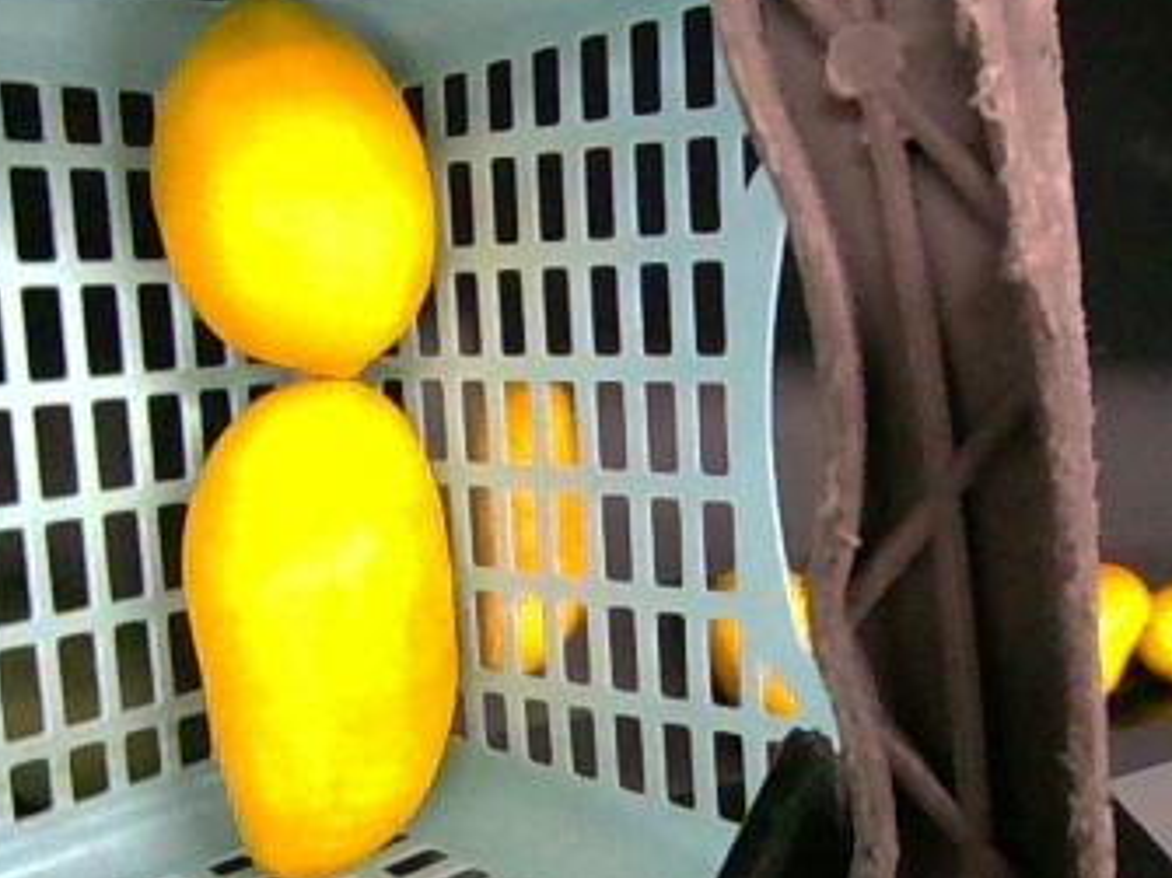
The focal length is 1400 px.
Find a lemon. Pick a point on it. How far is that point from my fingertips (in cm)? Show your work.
Where the fingertips would meet: pixel (922, 721), depth: about 10.2 cm
Lemon: pixel (288, 183), depth: about 28.4 cm
Ahead = object depth - fingertip depth = 28.4 - 10.2 = 18.2 cm
Right of the fingertips: about -11.0 cm
Down from the fingertips: about -7.6 cm
Straight-line distance = sqrt(ahead^2 + right^2 + down^2) = sqrt(18.2^2 + (-11.0)^2 + (-7.6)^2) = 22.6 cm
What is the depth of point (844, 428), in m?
0.073
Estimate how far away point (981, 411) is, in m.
0.073
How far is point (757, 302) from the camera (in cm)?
27.4
